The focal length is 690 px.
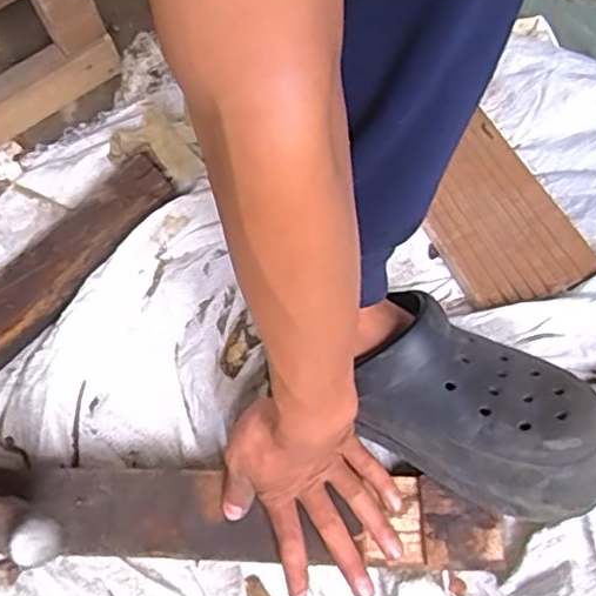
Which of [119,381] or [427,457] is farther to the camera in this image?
[119,381]

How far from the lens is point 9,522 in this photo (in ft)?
1.556

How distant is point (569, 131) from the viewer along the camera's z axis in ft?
2.239

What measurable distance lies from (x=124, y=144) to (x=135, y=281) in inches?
5.75

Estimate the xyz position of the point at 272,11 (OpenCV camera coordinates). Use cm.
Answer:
(-1.0, -10.4, 23.5)

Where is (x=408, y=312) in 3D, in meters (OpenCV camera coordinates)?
(0.084, 0.007, 0.545)

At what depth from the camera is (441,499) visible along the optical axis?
0.536m

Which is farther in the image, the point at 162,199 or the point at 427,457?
the point at 162,199

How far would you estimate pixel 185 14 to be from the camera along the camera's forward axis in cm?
23.2

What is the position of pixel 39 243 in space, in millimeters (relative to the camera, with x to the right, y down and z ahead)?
(-244, -53, 632)

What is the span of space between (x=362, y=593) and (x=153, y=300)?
30.0cm

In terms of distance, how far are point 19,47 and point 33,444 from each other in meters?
0.448

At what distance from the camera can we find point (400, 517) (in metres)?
0.536

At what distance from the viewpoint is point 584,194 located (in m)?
0.648

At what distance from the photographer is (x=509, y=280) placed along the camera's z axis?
24.43 inches

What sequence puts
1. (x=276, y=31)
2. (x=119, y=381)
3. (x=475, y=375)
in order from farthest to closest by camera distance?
(x=119, y=381)
(x=475, y=375)
(x=276, y=31)

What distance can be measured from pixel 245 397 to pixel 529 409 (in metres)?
0.235

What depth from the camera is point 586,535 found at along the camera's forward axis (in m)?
0.495

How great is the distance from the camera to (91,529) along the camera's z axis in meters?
0.540

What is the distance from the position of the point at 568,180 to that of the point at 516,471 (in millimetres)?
317

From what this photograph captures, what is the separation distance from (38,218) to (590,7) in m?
0.597

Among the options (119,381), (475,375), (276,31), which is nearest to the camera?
(276,31)
